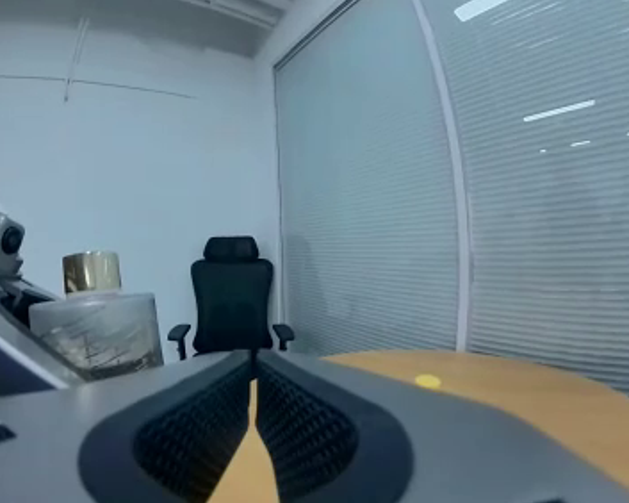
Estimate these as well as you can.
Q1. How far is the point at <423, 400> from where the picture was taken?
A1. Approximately 8 cm.

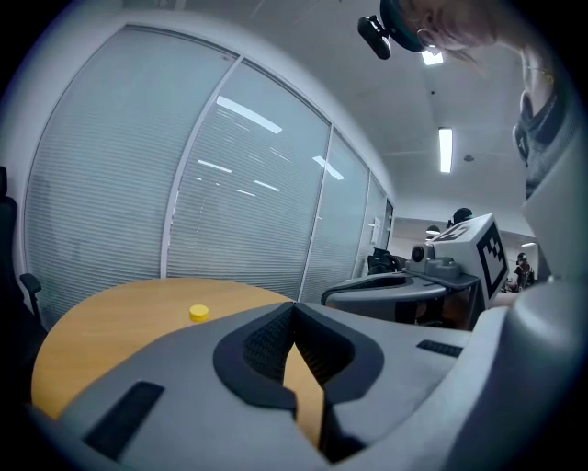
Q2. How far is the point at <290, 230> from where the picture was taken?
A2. Approximately 113 cm.

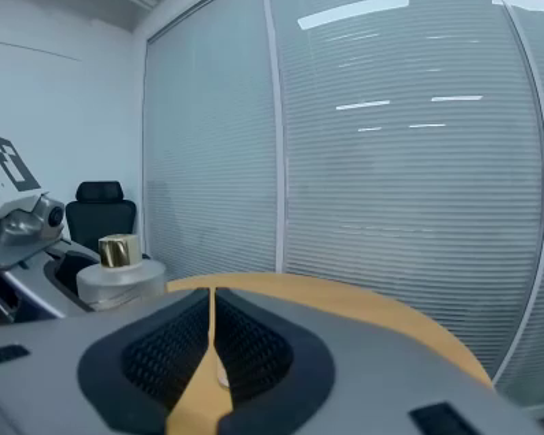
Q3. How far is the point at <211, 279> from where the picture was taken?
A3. Approximately 80 cm.

